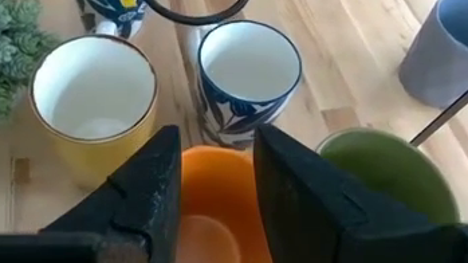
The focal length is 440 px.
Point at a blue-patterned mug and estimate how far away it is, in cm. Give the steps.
Location: (246, 55)
Edge pixels: (198, 91), (300, 74)
Size in pixels = √((300 − 198)² + (91 − 74)²) = 103 px
Actual size ≈ 8.3 cm
Depth = focal length × actual size ÷ size in pixels = 440 × 8.3 ÷ 103 = 35.5 cm
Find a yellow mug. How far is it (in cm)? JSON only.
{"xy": [94, 86], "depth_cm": 35.8}
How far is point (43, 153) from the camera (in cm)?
40.7
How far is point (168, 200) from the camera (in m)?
0.07
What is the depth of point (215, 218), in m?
0.33
